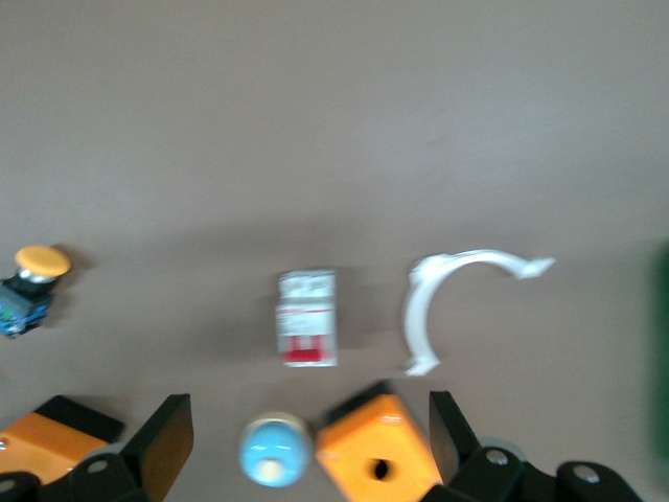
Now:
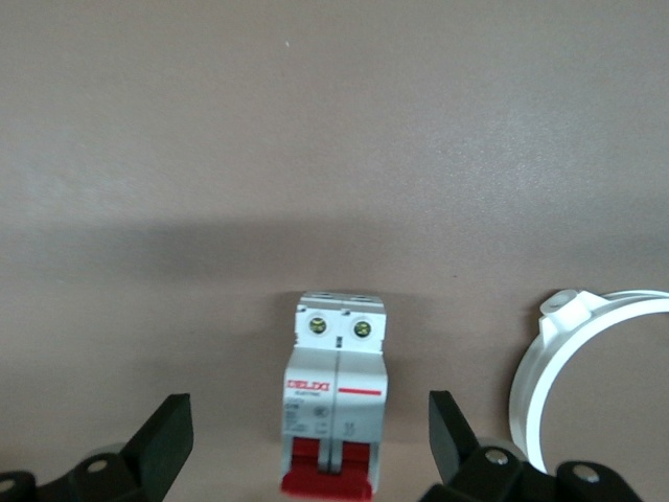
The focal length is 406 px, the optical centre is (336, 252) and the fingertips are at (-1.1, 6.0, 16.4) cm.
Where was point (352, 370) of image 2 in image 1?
[314, 303]
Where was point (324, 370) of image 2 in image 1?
[299, 304]
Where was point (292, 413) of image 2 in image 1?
[282, 325]
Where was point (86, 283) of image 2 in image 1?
[163, 270]
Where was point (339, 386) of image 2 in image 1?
[306, 310]
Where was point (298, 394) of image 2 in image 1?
[285, 316]
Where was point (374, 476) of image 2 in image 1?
[332, 353]
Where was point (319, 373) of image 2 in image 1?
[296, 305]
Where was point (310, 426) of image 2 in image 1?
[293, 330]
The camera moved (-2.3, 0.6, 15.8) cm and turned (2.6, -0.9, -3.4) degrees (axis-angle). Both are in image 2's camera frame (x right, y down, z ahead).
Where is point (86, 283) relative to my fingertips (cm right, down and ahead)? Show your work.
Match in image 1: (163, 270)
Lens distortion: small
Corrected for the turn = (163, 270) rotated by (-2.6, 0.9, 3.4) degrees = (169, 278)
Parallax in x = 169 - 86 = 83 px
Pixels from centre = 169 - 336 = -167 px
Depth = (focal length * move right - pixels from centre * move ahead) / parallax = (406 * (-2.3) - (-167) * 15.8) / 83 = (-933.8 - (-2638.6)) / 83 = 1704.8 / 83 = 20.5 cm
Right of the camera ≈ -12.8 cm
Down from the camera ≈ 1.6 cm
Offset = (right, down, depth) - fingertips = (-12.8, 1.6, 20.5) - (-1.1, 6.0, 16.4) = (-11.7, -4.4, 4.1) cm
If I closed now, would that point be between the fingertips? no
